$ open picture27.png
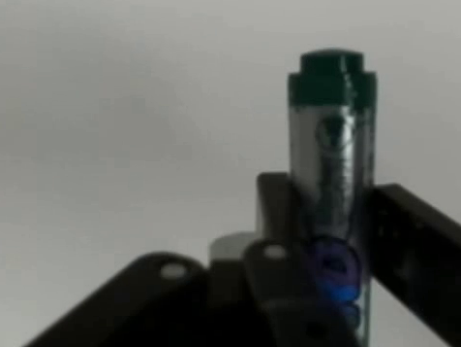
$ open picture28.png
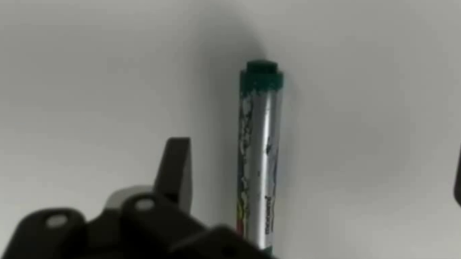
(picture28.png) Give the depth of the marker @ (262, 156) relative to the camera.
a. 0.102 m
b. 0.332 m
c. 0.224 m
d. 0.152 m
c
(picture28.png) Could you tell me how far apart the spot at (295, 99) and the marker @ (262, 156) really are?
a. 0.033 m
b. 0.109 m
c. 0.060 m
a
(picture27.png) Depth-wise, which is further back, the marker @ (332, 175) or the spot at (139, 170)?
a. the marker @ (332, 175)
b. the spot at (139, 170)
b
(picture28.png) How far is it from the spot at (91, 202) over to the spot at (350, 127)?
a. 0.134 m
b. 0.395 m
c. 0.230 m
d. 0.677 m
a
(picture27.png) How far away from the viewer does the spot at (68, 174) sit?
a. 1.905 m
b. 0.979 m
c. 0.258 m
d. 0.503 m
c
